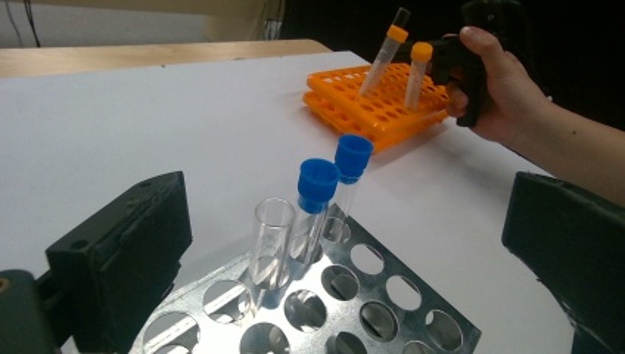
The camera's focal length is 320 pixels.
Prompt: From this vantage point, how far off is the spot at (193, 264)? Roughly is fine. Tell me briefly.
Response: Somewhere near 216mm.

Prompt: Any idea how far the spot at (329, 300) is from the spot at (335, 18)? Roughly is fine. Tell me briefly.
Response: Approximately 1428mm.

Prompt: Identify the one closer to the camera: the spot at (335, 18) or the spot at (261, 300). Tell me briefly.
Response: Going with the spot at (261, 300).

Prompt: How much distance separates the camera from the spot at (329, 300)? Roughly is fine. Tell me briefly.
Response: Depth: 143mm.

